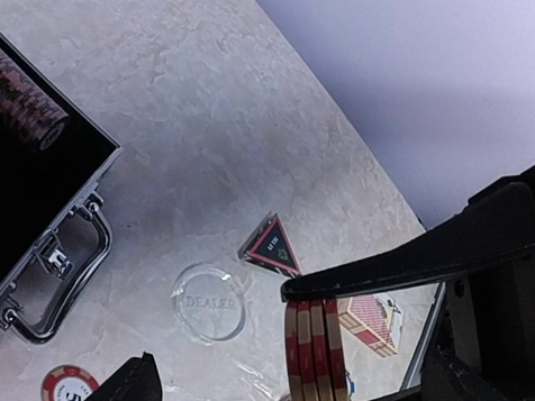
is the metal handle left of the jaws
Return a boolean.
Answer:
true
what's the side-to-side gap from the fingers to the case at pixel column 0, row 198
Answer:
19.1cm to the left
fingertips to the metal handle, forward component along the approach axis only?
Answer:
7.3cm
remaining fingertip advance to the case?
Answer:
12.9cm
